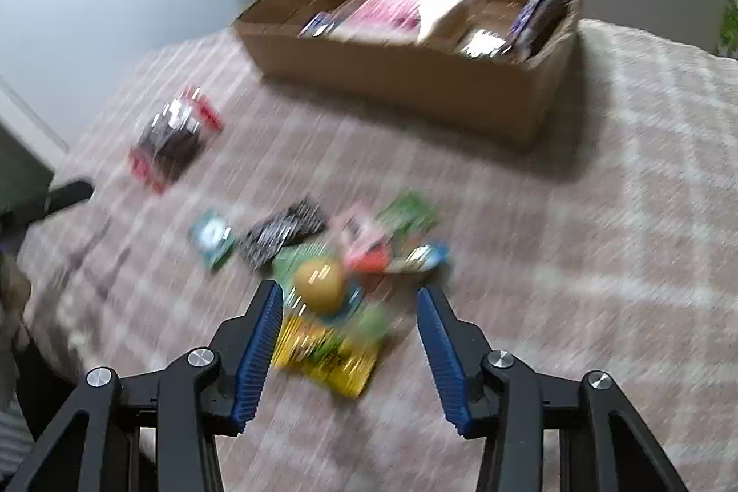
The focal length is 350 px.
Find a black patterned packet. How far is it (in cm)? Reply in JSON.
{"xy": [279, 234], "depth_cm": 19.4}
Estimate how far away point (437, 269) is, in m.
0.165
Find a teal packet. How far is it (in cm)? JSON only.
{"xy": [212, 237], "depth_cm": 21.8}
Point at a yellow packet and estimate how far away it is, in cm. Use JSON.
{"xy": [327, 354], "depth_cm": 15.0}
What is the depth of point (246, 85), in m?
0.317
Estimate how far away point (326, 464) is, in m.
0.126
